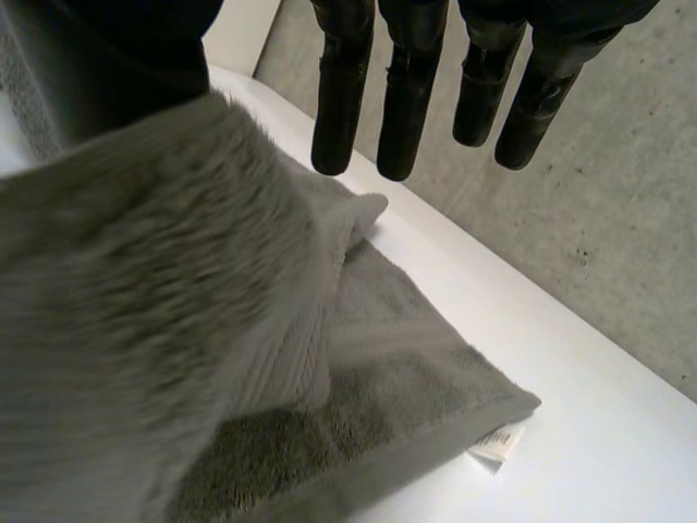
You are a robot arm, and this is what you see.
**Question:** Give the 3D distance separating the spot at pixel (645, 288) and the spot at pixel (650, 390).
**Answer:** 13.4cm

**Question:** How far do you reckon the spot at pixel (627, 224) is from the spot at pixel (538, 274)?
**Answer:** 13.4cm

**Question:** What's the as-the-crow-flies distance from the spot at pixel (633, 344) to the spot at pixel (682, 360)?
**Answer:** 5.4cm

